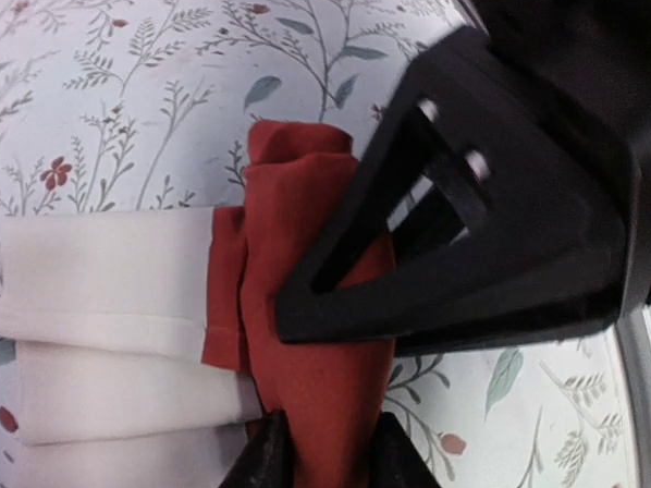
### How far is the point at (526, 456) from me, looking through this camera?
11.1 cm

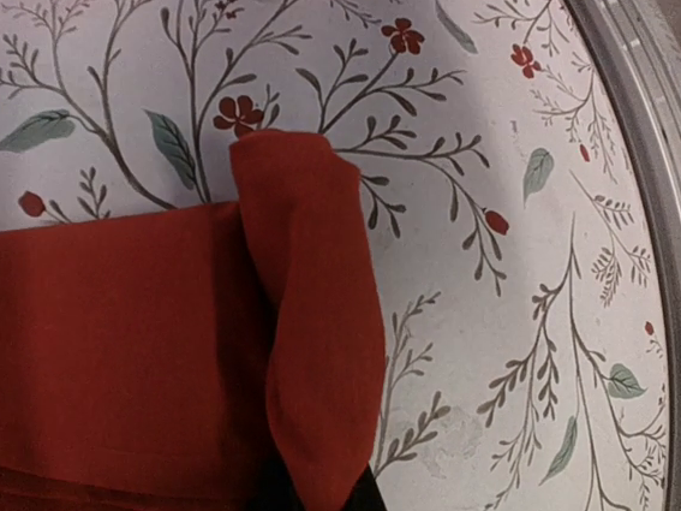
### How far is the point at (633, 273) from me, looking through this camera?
15.6 cm

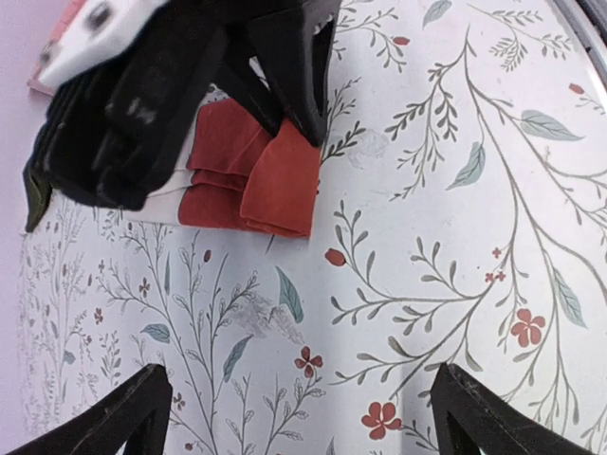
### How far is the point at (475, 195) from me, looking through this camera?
13.1 cm

